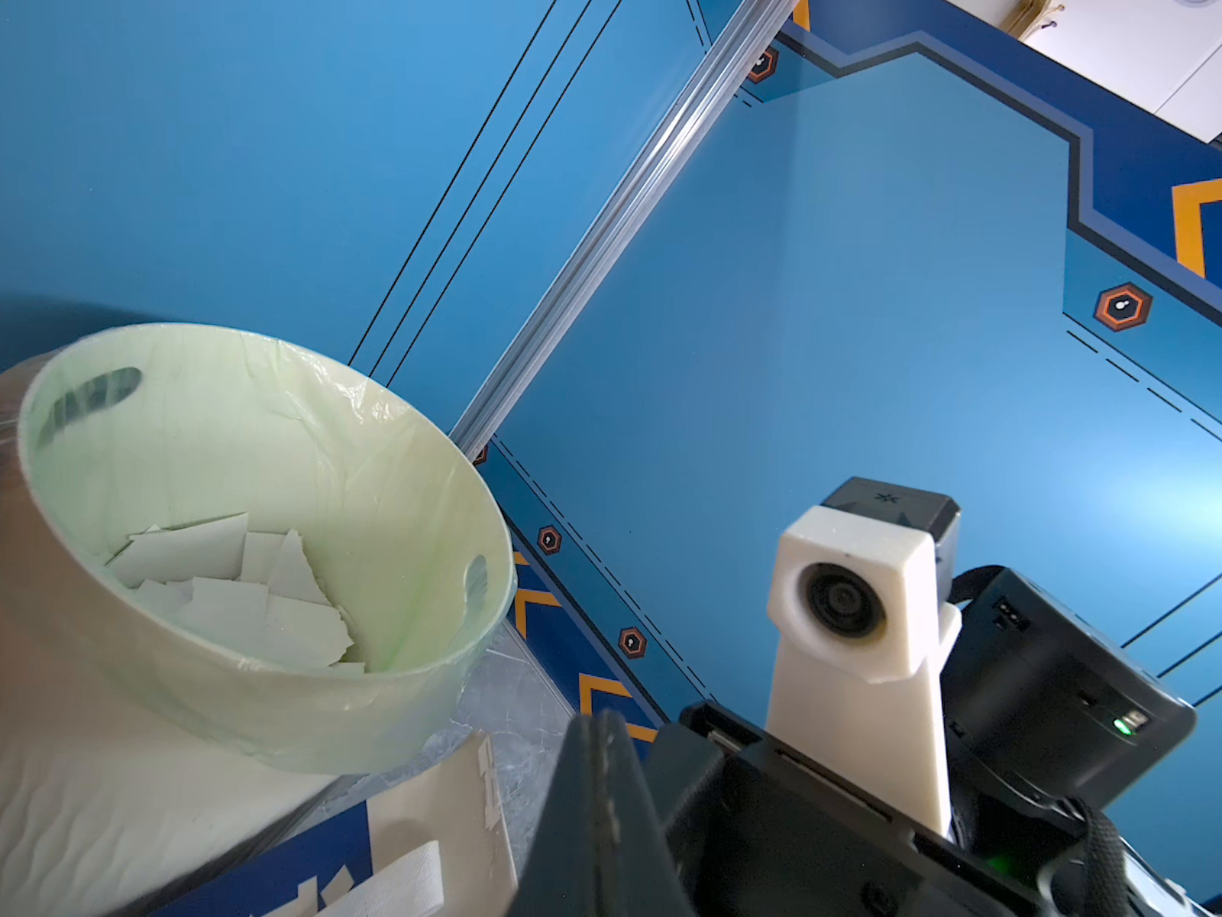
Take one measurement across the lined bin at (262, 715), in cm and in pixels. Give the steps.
Actual span ~ 24.5 cm
Edge pixels: (48, 354), (279, 818)
Span in the image = sqrt((279 - 48)**2 + (818 - 354)**2) = 518 px
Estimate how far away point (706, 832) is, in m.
0.15
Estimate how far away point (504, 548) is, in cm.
37.8
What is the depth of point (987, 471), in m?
0.58
